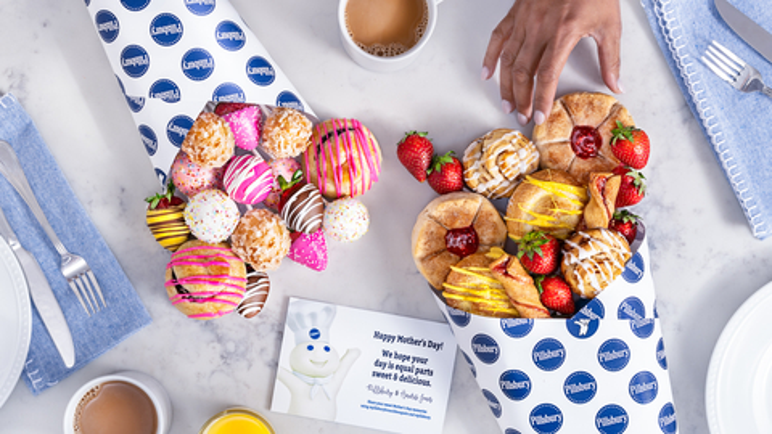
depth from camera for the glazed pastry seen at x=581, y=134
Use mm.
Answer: 480
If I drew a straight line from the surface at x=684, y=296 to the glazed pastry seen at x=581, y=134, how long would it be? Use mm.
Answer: 191
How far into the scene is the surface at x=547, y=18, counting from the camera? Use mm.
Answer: 464
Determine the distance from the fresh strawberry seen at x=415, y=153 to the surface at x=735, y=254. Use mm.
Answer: 321
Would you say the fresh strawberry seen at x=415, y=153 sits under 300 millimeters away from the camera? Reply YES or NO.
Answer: NO
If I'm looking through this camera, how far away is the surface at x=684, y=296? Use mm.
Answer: 523
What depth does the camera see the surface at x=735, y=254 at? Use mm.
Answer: 521
